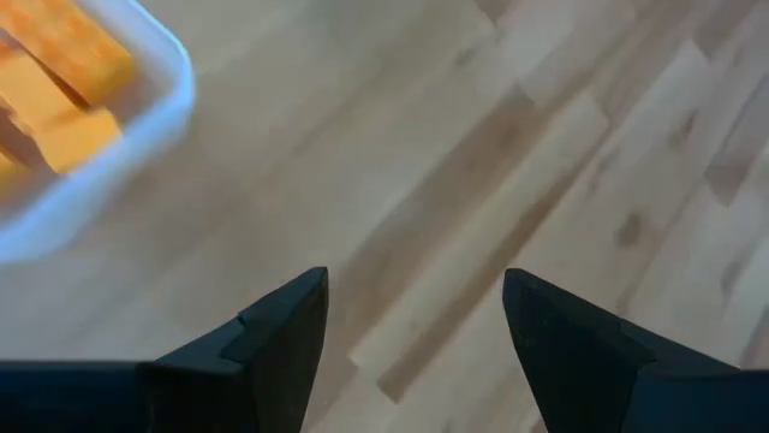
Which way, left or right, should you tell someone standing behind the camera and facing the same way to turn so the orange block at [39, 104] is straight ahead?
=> Left.
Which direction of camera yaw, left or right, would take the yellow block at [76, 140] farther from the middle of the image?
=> Right.
